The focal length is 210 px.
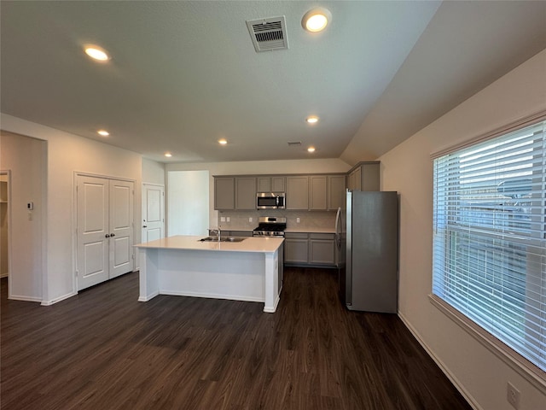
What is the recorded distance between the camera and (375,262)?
3041mm

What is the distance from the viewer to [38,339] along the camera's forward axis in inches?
94.8

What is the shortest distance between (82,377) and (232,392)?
1360mm

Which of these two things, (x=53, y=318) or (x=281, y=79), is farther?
(x=53, y=318)

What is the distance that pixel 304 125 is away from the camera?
3.09 metres

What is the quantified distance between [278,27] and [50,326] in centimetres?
405

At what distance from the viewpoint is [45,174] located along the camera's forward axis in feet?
10.6

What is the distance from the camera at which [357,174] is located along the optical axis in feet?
13.6

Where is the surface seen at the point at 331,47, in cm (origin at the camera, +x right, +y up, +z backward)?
(42, 112, -153)

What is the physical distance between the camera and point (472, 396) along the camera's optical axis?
1.64 metres

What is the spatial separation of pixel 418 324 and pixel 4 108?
556 centimetres

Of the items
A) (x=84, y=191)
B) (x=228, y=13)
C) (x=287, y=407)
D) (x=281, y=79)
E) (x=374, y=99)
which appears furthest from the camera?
(x=84, y=191)

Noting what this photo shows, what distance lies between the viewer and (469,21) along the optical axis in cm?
117

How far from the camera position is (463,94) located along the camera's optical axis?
1.69 meters

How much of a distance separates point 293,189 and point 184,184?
12.3 feet

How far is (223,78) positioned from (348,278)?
9.67 ft

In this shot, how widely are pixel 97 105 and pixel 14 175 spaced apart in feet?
7.67

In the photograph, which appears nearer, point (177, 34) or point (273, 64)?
point (177, 34)

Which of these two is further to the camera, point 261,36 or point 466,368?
point 466,368

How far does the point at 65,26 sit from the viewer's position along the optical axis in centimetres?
138

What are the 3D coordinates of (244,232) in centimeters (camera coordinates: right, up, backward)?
(-74, -71, -553)

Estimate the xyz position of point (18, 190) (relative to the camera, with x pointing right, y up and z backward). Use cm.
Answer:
(-401, 24, -338)

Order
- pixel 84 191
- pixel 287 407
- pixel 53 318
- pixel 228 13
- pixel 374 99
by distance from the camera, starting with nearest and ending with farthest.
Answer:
pixel 228 13 < pixel 287 407 < pixel 374 99 < pixel 53 318 < pixel 84 191
